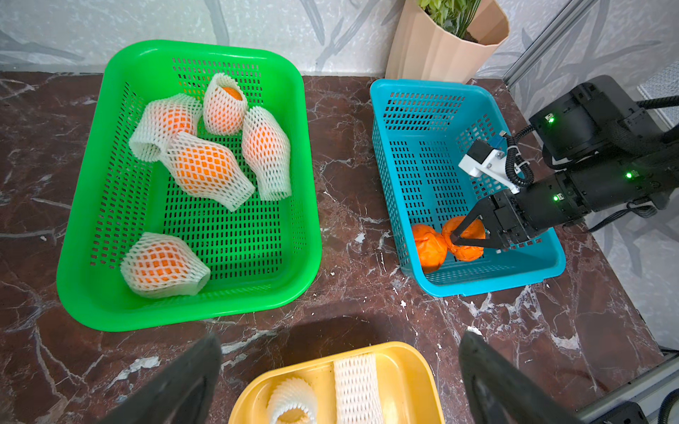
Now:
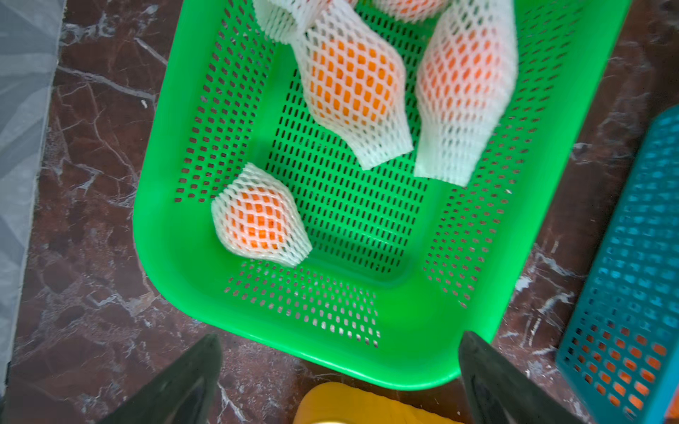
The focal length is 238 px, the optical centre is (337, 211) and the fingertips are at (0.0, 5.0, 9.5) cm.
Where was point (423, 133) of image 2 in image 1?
[257, 179]
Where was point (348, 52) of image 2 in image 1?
[193, 150]
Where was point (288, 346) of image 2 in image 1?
[202, 313]
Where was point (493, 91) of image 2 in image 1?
[277, 145]
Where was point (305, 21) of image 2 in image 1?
[164, 146]
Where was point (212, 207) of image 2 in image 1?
[121, 270]
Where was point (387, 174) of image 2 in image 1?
[251, 210]
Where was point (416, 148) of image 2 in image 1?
[256, 186]
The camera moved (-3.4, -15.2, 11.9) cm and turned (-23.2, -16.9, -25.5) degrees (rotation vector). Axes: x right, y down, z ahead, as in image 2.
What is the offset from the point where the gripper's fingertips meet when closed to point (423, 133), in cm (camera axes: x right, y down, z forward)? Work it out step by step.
Match in image 1: (257, 179)
Lens distortion: small
Corrected for the turn = (257, 179) rotated by (23.2, 16.9, 25.5) degrees = (369, 54)
Parallax in y = 54 − 133 = -79 px
Pixels from centre = 54 − 211 = -157 px
Depth = (focal length × move down − pixels from centre × move ahead) / parallax = (238 × (-15.2) − (-157) × 11.9) / (-79) = (-3617.6 − (-1868.3)) / (-79) = -1749.3 / (-79) = 22.1 cm
Right of the camera ≈ 8.0 cm
Down from the camera ≈ -6.8 cm
Offset = (right, down, depth) − fingertips = (8.0, -6.8, 22.1) − (0.0, 5.0, 9.5) = (8.0, -11.8, 12.6) cm
If I closed now, would that point be between the fingertips? no
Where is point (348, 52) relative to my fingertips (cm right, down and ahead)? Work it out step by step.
Match in image 1: (193, 150)
Lens distortion: small
Corrected for the turn = (193, 150) rotated by (23.2, 16.9, 25.5) degrees = (318, -8)
Parallax in y = -8 − 52 = -60 px
Pixels from centre = -8 − 211 = -219 px
Depth = (focal length × move down − pixels from centre × move ahead) / parallax = (238 × (-15.2) − (-219) × 11.9) / (-60) = (-3617.6 − (-2606.1)) / (-60) = -1011.5 / (-60) = 16.9 cm
Right of the camera ≈ 0.8 cm
Down from the camera ≈ -10.6 cm
Offset = (right, down, depth) − fingertips = (0.8, -10.6, 16.9) − (0.0, 5.0, 9.5) = (0.8, -15.6, 7.4) cm
If I closed now, would that point be between the fingertips? no
